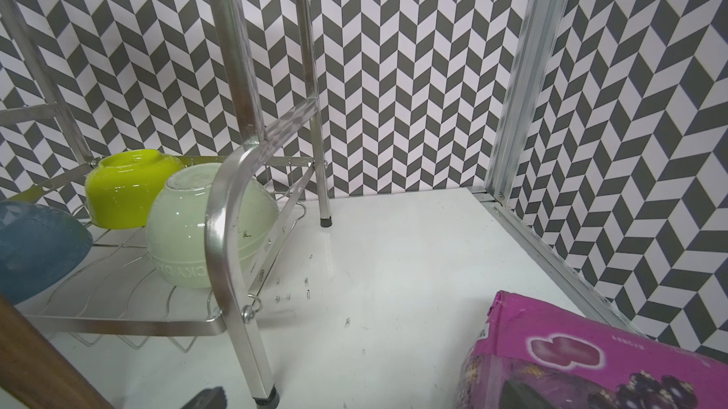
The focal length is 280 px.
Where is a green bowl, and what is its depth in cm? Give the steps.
Pixel: (126, 181)
Edge pixels: (98, 226), (151, 149)
Size in the image = sqrt((151 - 98)^2 + (226 - 149)^2) = 93 px
Actual size ≈ 10.1 cm
Distance = focal length * actual size / size in the image = 280 * 10.1 / 93 = 30.4 cm
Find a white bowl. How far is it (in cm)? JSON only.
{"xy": [179, 205], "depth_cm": 20.8}
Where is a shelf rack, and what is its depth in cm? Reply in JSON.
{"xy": [236, 284], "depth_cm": 14.8}
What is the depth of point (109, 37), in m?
0.350
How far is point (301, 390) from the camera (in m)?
0.214
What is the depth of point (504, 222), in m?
0.438
